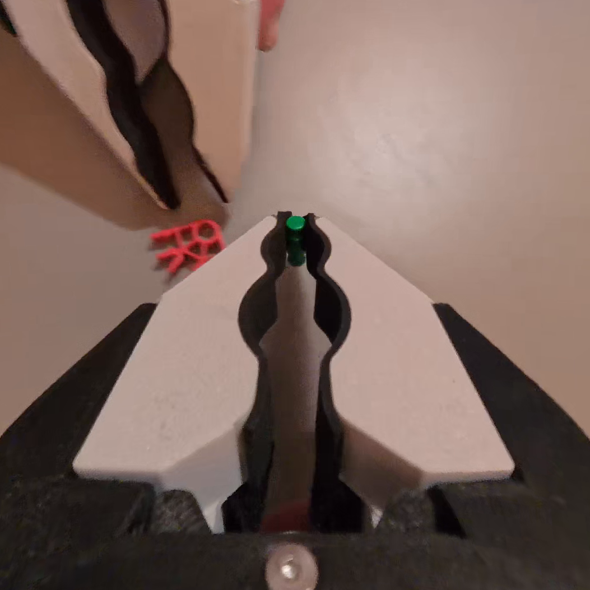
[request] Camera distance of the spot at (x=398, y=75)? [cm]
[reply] Maybe 18.3 cm.
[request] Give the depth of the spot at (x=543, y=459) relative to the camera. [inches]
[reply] Approximately 2.6 in.
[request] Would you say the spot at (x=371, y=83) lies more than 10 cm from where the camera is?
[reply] Yes.
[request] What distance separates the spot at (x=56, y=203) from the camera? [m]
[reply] About 0.162 m.
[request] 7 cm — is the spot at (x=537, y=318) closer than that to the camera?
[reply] No.
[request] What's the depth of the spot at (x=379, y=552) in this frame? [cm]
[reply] It's 5.3 cm away.
